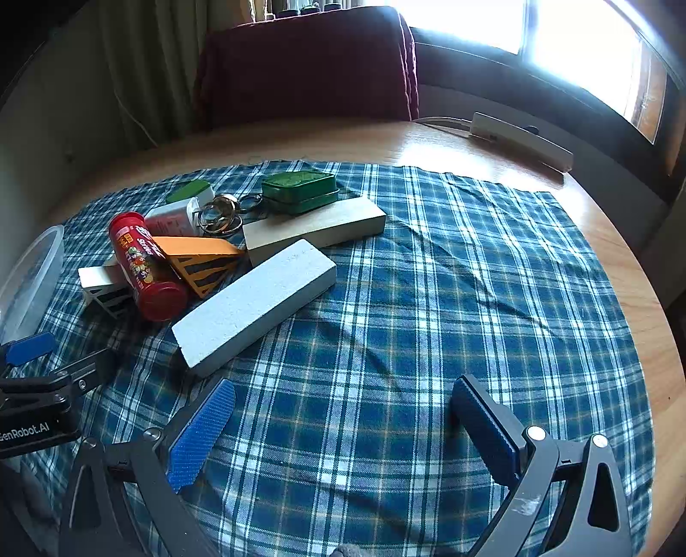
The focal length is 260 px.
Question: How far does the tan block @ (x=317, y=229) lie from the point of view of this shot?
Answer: roughly 17 cm

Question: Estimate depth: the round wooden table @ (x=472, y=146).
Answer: roughly 34 cm

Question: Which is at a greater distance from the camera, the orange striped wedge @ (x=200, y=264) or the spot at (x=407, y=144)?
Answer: the spot at (x=407, y=144)

